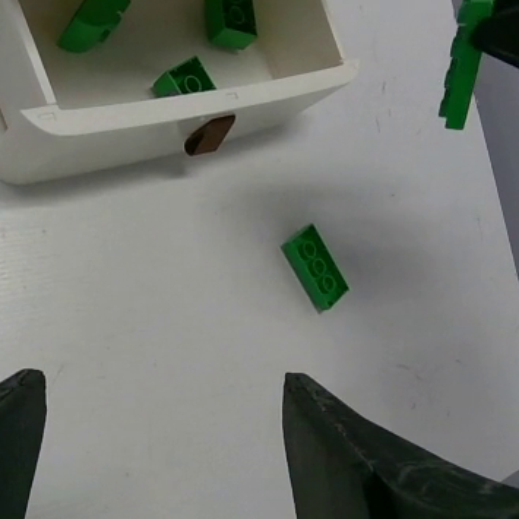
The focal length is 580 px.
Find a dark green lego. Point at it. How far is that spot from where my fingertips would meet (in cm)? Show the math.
Where the fingertips would meet: at (161, 384), depth: about 14.9 cm
Dark green lego: at (230, 8), depth: about 41.7 cm
Ahead = object depth - fingertip depth = 41.7 - 14.9 = 26.8 cm
Right of the fingertips: about 4.1 cm
Down from the fingertips: about -24.5 cm
Distance = sqrt(ahead^2 + right^2 + down^2) = sqrt(26.8^2 + 4.1^2 + (-24.5)^2) = 36.5 cm
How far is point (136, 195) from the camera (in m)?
0.391
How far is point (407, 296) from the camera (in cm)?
53.1
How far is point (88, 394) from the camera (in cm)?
35.3
